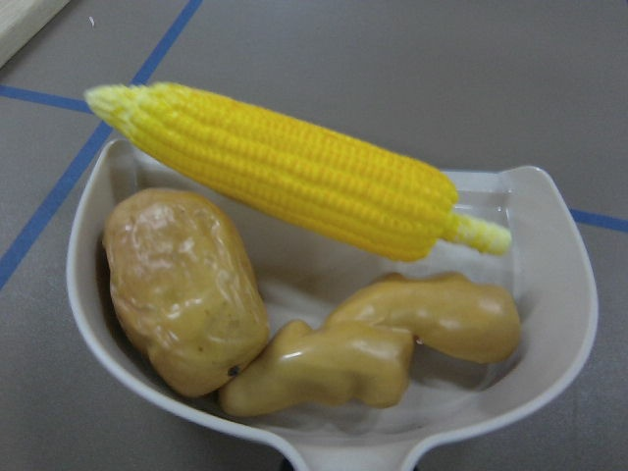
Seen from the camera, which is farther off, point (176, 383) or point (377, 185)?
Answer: point (377, 185)
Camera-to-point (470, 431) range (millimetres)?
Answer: roughly 155mm
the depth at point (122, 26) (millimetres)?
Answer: roughly 357mm
